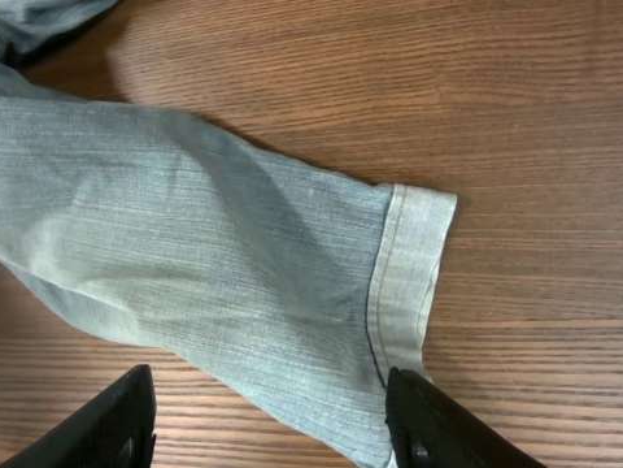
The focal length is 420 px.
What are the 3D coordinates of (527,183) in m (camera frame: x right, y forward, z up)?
(0.115, 0.234, 0.027)

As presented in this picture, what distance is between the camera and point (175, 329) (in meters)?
0.234

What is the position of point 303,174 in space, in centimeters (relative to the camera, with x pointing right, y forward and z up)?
(-0.5, 24.9, 3.5)

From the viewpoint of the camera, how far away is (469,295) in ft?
0.808

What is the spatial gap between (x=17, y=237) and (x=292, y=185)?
0.165 metres

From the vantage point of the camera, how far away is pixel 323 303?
251 millimetres

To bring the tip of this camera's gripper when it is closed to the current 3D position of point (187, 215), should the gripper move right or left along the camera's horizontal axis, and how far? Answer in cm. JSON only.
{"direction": "left", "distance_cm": 6.2}

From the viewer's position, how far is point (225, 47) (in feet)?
0.807

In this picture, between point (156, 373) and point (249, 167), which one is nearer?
point (249, 167)

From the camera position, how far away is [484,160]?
23.5cm

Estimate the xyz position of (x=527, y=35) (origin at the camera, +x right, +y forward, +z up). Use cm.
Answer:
(11.1, 22.4, 10.2)

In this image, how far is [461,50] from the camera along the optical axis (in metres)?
0.229

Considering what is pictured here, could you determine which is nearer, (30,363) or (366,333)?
(366,333)

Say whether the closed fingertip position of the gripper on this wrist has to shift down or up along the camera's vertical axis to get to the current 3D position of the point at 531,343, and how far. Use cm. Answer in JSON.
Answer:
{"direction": "down", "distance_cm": 2.7}

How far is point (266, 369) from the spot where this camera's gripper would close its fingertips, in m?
0.151

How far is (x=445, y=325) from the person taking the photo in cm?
25.0

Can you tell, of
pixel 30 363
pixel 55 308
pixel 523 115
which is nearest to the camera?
pixel 523 115

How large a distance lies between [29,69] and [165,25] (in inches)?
4.07

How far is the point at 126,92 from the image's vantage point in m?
0.258

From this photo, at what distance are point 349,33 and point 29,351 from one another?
310 mm

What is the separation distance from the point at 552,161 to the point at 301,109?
0.452 feet

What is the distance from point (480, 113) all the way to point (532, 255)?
82 millimetres

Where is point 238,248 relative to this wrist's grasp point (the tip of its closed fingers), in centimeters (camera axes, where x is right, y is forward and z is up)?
(-3.5, 14.5, 2.6)

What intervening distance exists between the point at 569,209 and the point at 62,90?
12.32 inches

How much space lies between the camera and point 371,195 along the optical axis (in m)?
0.245

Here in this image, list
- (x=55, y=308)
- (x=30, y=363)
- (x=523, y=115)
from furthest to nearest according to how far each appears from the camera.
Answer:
(x=30, y=363) → (x=55, y=308) → (x=523, y=115)
